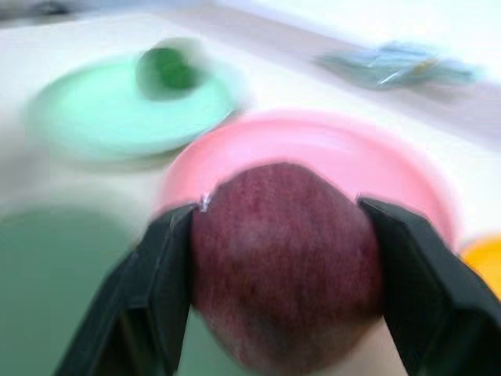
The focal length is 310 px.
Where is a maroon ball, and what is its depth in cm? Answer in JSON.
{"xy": [287, 291], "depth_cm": 6.8}
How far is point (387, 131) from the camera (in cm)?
31.3
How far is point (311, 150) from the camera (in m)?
0.274
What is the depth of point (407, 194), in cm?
22.5
